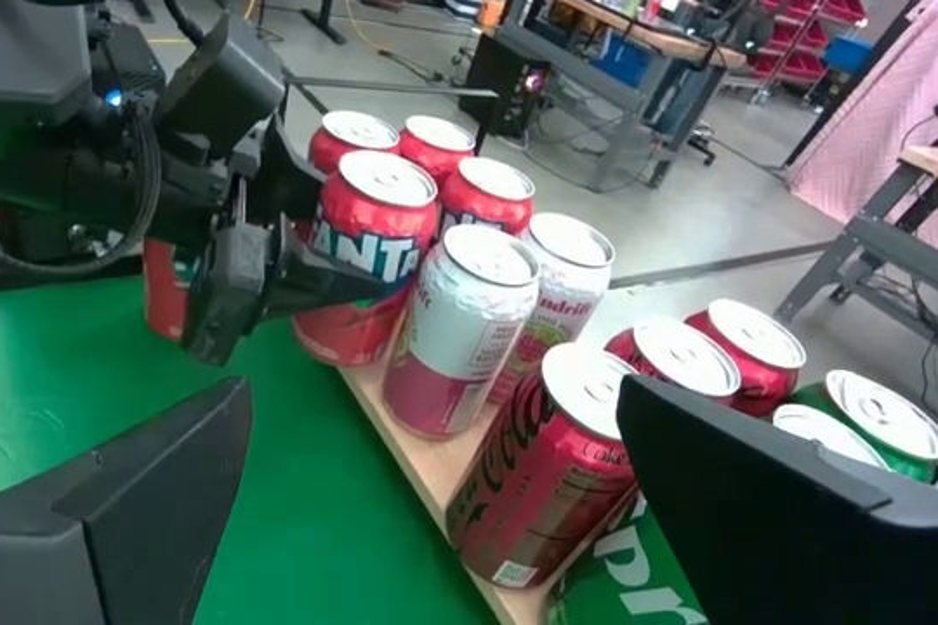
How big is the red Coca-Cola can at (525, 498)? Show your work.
True span ≈ 12.7 cm
Endpoints: (470, 569), (629, 367)
Span in pixels = √((629 − 470)² + (569 − 367)²) = 257 px
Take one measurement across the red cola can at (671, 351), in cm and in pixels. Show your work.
True span ≈ 5.9 cm
Endpoints: (620, 333), (739, 376)
Span in pixels = √((739 − 620)² + (376 − 333)²) = 127 px
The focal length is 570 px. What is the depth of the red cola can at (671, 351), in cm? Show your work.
Depth = focal length × true span ÷ span in pixels = 570 × 5.9 ÷ 127 = 26.5 cm
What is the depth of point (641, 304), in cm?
230.6
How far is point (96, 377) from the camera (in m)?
0.374
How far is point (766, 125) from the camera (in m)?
5.281
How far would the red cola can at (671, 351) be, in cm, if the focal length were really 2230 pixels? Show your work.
Depth = focal length × true span ÷ span in pixels = 2230 × 5.9 ÷ 127 = 103.6 cm
